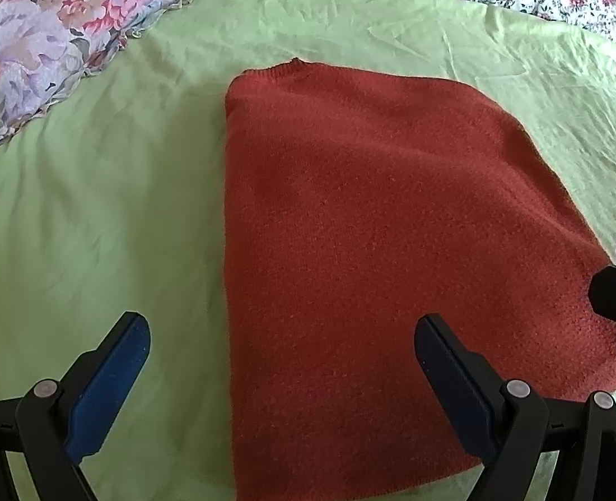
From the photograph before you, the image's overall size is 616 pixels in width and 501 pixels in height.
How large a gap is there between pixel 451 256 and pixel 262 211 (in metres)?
0.101

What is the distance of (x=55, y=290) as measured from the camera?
0.181 m

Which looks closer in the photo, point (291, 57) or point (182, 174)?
point (182, 174)

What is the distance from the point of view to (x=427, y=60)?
0.368 meters

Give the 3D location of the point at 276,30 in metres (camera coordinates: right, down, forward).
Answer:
(-0.036, -0.284, 0.382)

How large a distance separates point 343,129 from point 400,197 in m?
0.076

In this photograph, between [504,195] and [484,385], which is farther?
[504,195]

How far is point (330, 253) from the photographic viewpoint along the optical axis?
16.4cm

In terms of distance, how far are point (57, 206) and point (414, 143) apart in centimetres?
27.5

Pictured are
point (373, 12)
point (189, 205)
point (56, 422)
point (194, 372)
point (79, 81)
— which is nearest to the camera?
point (56, 422)

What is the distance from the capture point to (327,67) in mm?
283

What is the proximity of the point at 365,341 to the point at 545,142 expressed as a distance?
34.9 centimetres

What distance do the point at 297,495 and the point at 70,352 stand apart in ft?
0.484

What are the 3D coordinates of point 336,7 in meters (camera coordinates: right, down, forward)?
(0.049, -0.353, 0.415)

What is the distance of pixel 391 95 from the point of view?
0.261 meters

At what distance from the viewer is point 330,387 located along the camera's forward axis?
13.2 centimetres

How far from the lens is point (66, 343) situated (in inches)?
6.43

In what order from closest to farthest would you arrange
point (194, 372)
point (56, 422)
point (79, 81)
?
point (56, 422) → point (194, 372) → point (79, 81)

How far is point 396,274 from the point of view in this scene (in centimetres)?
15.8

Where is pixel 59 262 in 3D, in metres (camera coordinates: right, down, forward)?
(-0.170, 0.013, 0.193)

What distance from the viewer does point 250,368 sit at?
0.451 feet

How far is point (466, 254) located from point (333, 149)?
0.335ft

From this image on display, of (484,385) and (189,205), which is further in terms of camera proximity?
(189,205)
